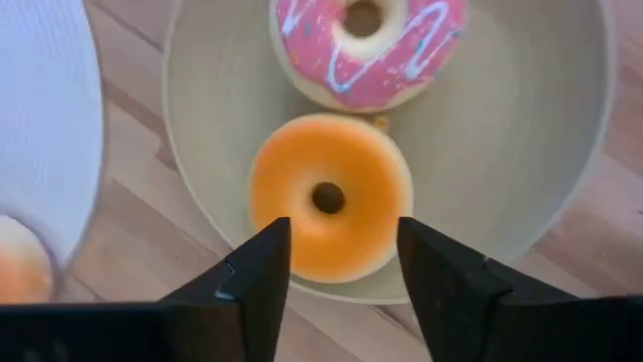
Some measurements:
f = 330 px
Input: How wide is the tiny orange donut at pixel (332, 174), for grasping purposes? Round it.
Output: About 8 cm
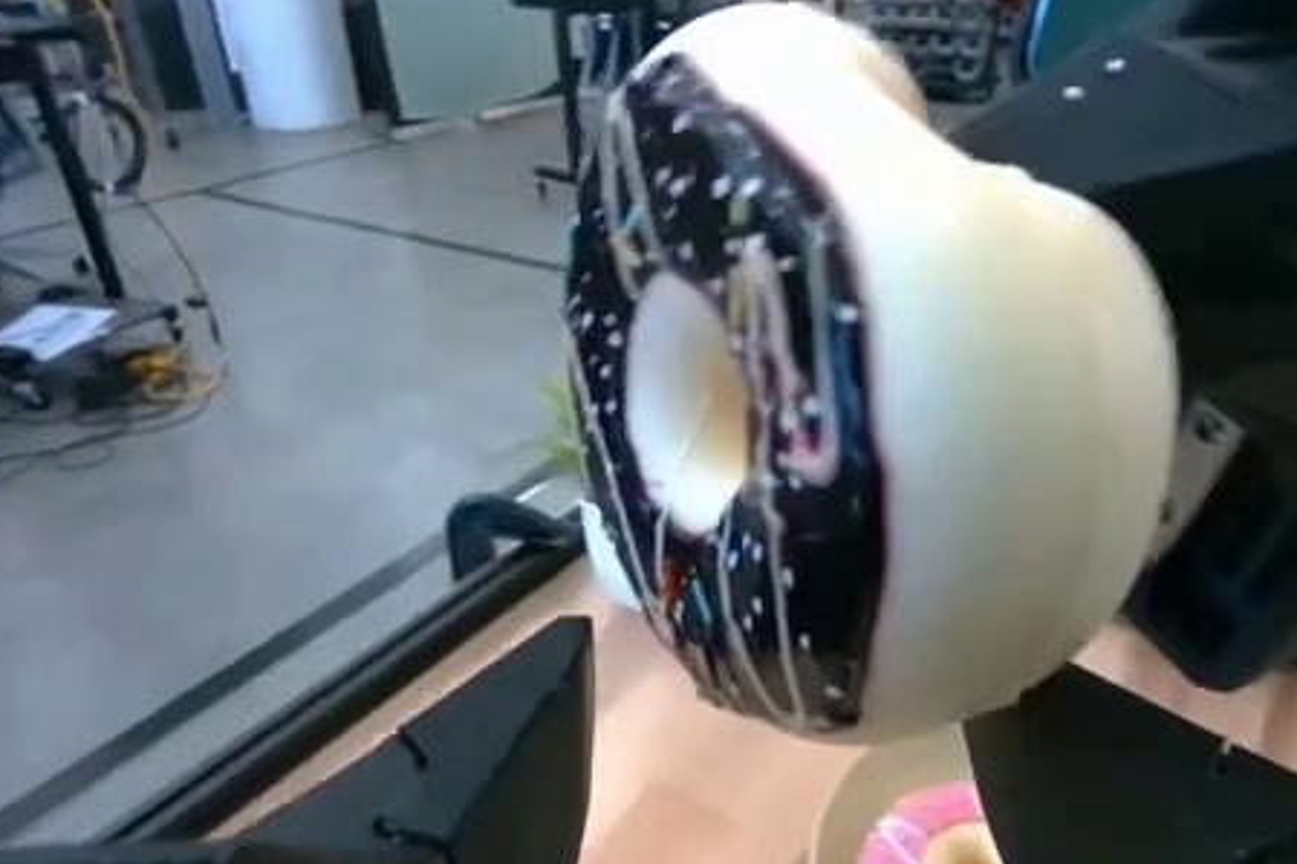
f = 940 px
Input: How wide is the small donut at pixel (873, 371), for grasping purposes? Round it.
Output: About 7 cm
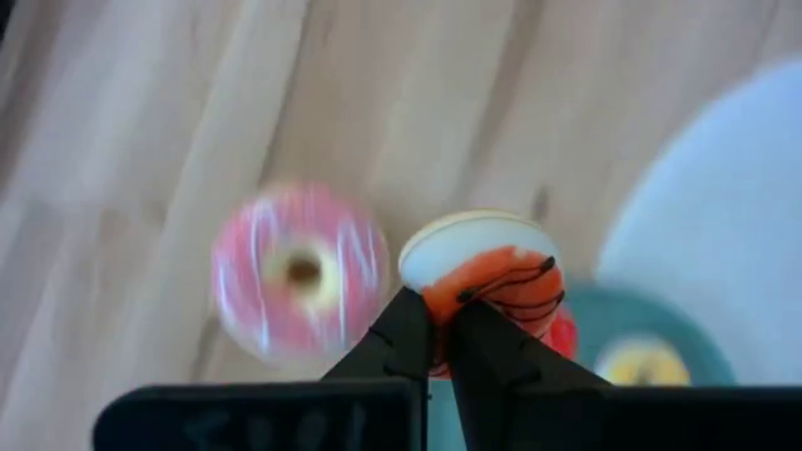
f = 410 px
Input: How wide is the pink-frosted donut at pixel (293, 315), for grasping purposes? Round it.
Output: About 8 cm
